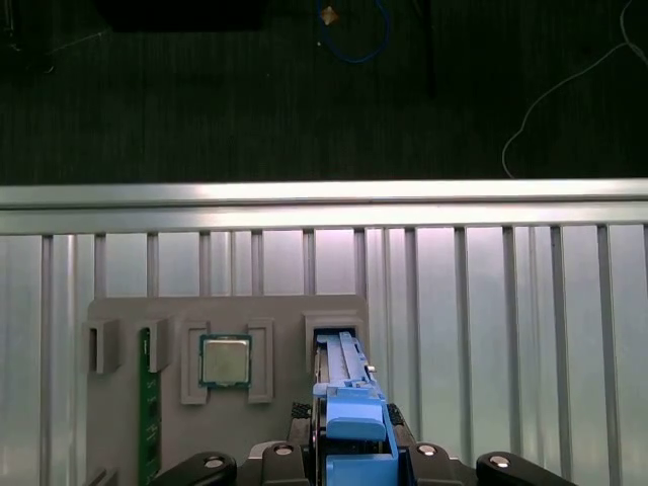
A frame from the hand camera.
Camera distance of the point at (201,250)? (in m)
around 0.307 meters
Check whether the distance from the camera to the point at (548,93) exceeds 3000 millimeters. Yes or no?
no
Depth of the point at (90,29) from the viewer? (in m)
around 1.118 meters
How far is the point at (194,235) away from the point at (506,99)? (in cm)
around 116.0 centimeters
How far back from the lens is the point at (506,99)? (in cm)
around 117.5 centimeters
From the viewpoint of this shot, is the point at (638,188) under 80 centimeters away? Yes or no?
yes
